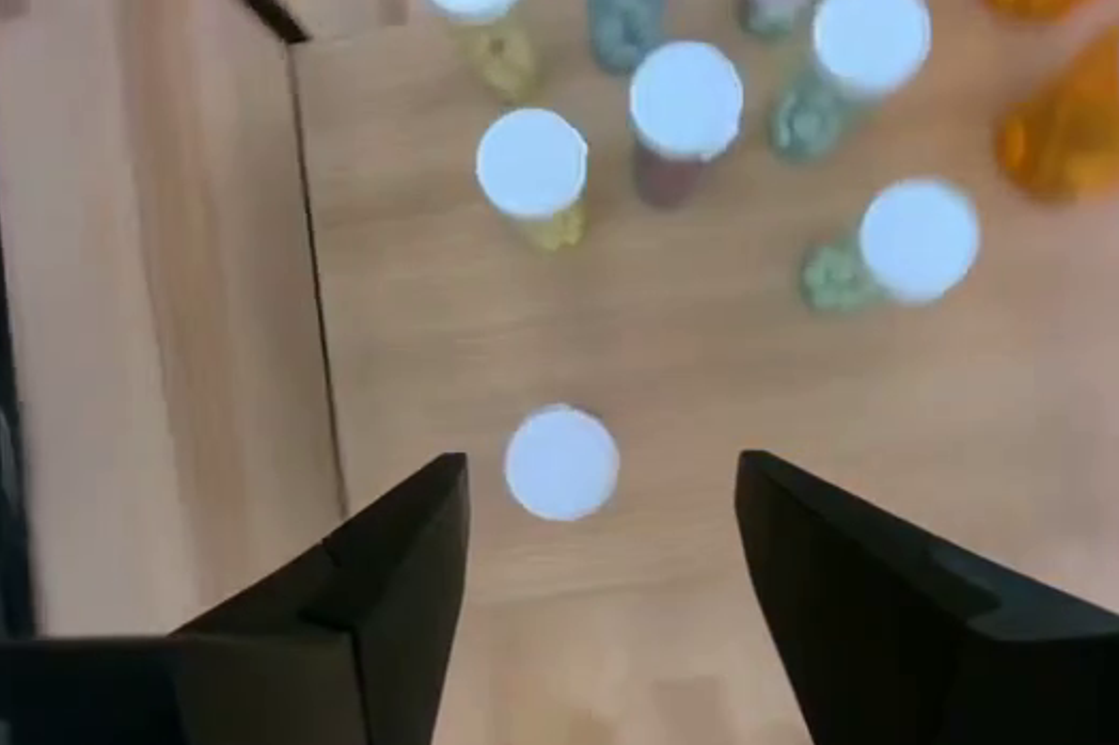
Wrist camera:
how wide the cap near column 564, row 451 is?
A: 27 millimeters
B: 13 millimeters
A
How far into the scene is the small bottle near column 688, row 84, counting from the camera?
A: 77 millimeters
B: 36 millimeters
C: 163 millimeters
C
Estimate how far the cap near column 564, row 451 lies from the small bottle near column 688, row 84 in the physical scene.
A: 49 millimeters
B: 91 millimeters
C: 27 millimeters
B
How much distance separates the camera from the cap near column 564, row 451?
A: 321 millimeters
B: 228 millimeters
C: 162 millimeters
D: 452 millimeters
C
